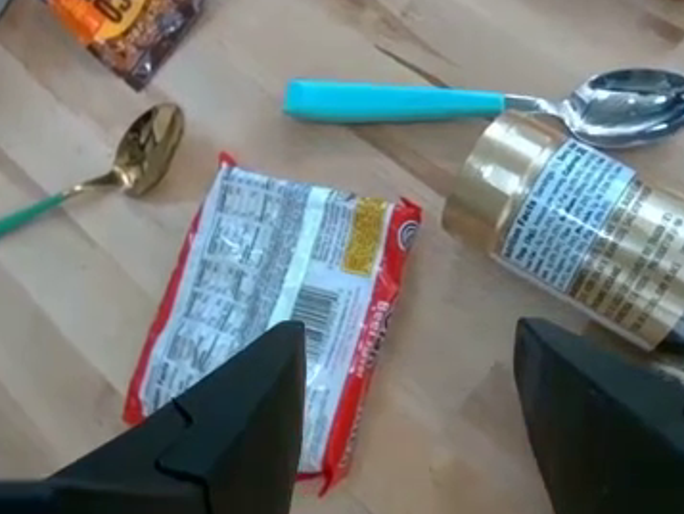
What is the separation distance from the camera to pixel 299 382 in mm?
98

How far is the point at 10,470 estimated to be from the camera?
32.8 cm

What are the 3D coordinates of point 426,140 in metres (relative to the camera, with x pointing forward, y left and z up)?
(0.308, -0.042, 0.057)

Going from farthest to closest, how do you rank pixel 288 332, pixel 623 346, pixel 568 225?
pixel 623 346 → pixel 568 225 → pixel 288 332

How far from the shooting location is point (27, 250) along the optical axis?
35.7 centimetres

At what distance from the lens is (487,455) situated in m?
0.268

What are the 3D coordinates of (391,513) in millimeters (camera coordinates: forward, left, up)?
(274, -22, -111)

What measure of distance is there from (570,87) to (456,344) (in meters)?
0.134

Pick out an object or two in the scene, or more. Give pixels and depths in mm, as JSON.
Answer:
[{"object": "spoon bowl", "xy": [637, 104], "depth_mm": 267}]

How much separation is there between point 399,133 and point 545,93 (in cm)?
7.3

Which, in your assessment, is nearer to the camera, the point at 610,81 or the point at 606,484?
the point at 606,484

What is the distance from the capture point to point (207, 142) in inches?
13.46

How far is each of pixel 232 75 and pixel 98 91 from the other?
86 mm

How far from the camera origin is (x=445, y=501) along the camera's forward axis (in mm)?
269

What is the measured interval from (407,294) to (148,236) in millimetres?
144

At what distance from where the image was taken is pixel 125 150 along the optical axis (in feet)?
1.102

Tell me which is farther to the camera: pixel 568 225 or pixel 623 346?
pixel 623 346

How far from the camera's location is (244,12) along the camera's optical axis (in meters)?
0.355
